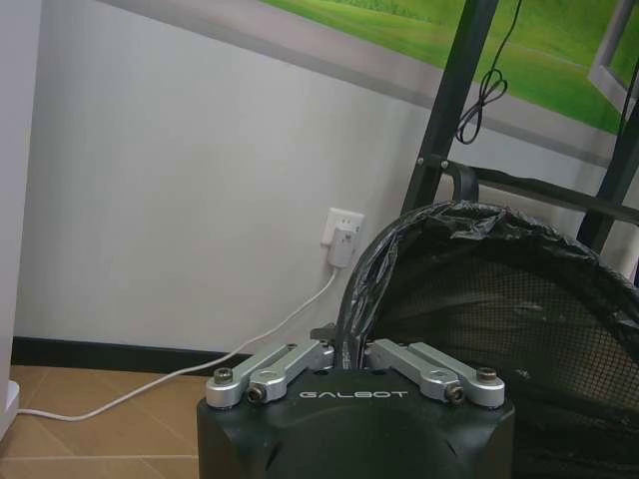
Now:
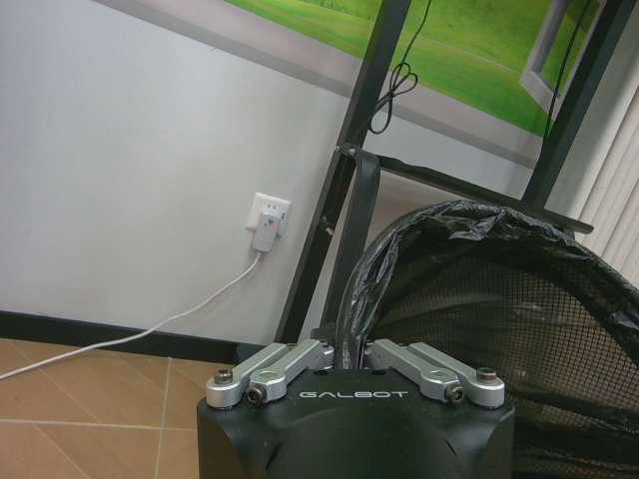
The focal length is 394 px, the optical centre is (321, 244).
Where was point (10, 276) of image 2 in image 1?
[94, 308]
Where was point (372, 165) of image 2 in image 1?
[469, 178]
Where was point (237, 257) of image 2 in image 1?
[312, 275]
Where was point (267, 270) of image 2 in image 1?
[341, 286]
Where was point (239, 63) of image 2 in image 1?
[313, 78]
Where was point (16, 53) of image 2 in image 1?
[99, 85]
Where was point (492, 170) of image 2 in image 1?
[560, 169]
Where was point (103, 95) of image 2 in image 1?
[182, 120]
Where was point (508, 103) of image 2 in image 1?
[577, 100]
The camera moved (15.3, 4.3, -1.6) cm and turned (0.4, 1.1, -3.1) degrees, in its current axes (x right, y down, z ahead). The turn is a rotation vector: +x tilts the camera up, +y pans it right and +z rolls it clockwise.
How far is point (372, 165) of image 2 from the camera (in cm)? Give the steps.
Same point in image 1: (469, 178)
Lens distortion: small
With the camera's turn undone = (469, 178) rotated by (-0.4, -1.1, 3.1) degrees = (464, 189)
Parallax in x = 464 - 372 = 92 px
Pixels from centre = 464 - 321 = 143 px
Depth = (focal length * move right - pixels from centre * move ahead) / parallax = (394 * 15.3 - 143 * (-1.6)) / 92 = (6028.2 - (-228.8)) / 92 = 6257 / 92 = 68.0 cm
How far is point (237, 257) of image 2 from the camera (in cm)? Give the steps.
Same point in image 1: (312, 275)
Lens distortion: small
With the camera's turn undone = (312, 275) rotated by (-0.4, -1.1, 3.1) degrees = (303, 277)
Parallax in x = 303 - 237 = 66 px
Pixels from centre = 303 - 321 = -18 px
Depth = (focal length * move right - pixels from centre * move ahead) / parallax = (394 * 15.3 - (-18) * (-1.6)) / 66 = (6028.2 - 28.8) / 66 = 5999.4 / 66 = 90.9 cm
